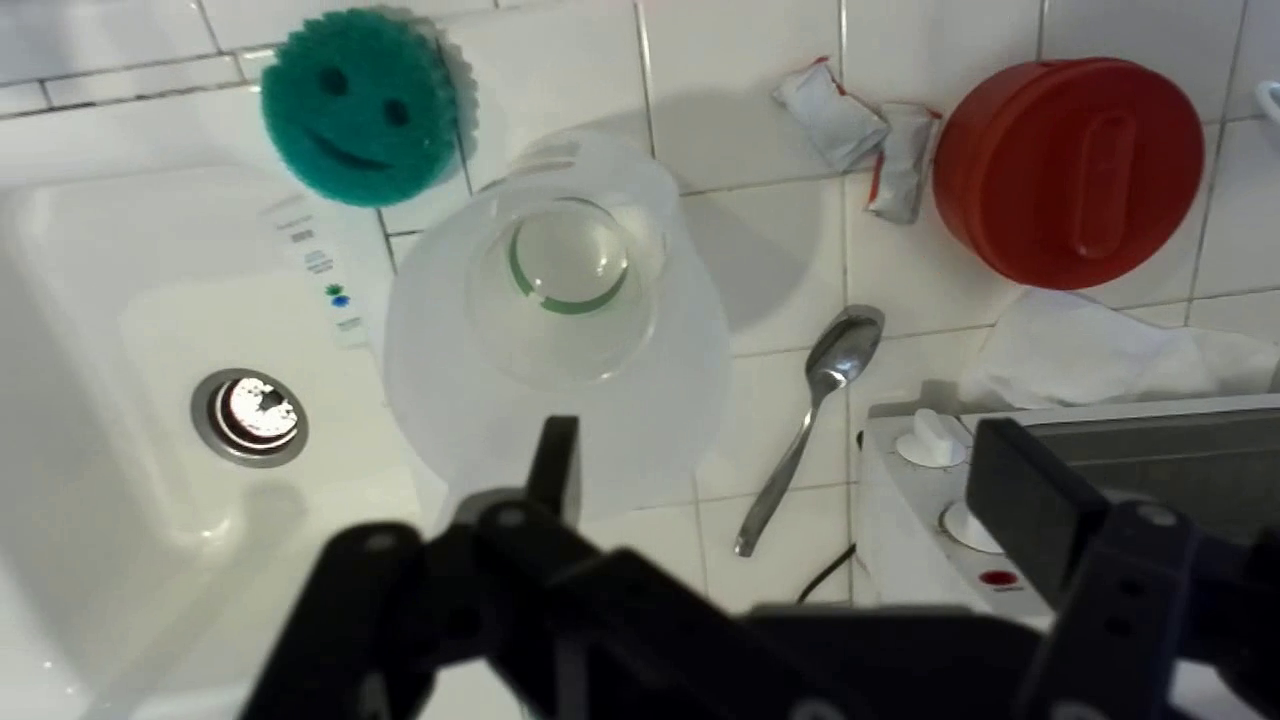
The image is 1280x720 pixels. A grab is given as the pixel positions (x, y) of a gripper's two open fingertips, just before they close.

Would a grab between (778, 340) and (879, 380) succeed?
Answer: Yes

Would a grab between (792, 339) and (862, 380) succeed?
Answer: Yes

